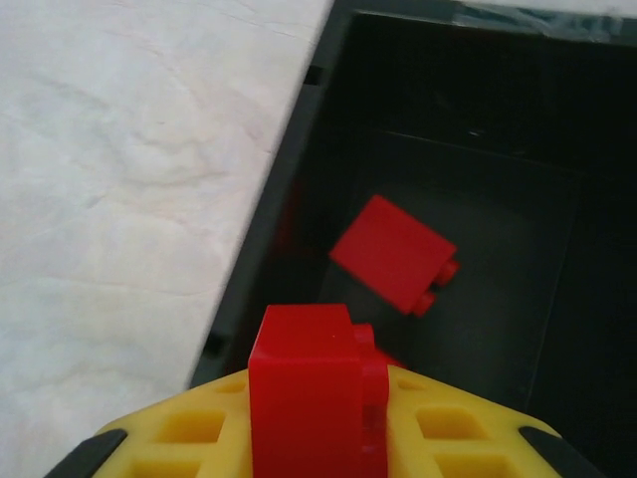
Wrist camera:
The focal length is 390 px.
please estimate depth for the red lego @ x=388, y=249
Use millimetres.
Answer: The camera is 154 mm from the red lego @ x=388, y=249.
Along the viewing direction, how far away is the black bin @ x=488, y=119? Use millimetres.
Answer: 166 mm or so.
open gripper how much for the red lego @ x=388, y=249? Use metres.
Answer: 0.039 m or so.
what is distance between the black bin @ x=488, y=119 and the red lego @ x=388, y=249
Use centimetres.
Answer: ~7.3 cm
